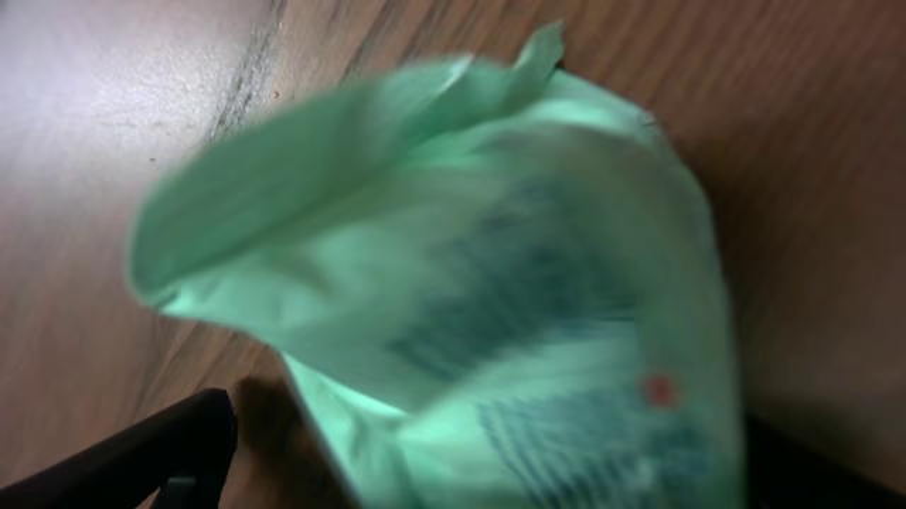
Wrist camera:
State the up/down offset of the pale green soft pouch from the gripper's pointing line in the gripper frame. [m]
0.036 metres up

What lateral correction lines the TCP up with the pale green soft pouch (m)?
0.006 metres right

